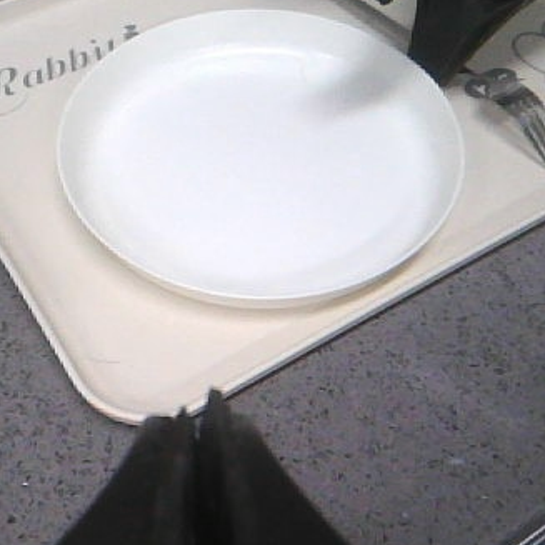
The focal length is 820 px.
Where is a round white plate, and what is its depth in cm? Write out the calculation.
Pixel: (257, 157)
Edges: (59, 158), (462, 158)
Size in pixels = 462 − 59 = 403 px
Real size ≈ 18.1 cm
Depth = focal length × real size ÷ size in pixels = 820 × 18.1 ÷ 403 = 36.8 cm
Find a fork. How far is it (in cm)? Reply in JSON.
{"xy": [497, 84], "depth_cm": 41.2}
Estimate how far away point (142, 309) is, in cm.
34.1
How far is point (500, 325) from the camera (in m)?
0.336
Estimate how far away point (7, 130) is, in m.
0.404
